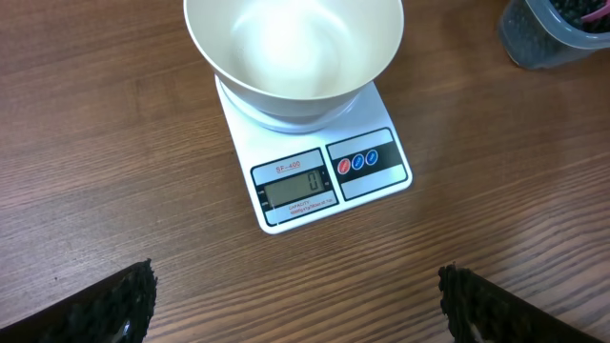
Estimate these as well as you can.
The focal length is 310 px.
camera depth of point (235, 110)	11 inches
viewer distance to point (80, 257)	10 inches
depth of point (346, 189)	11 inches
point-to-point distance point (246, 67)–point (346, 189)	6 inches
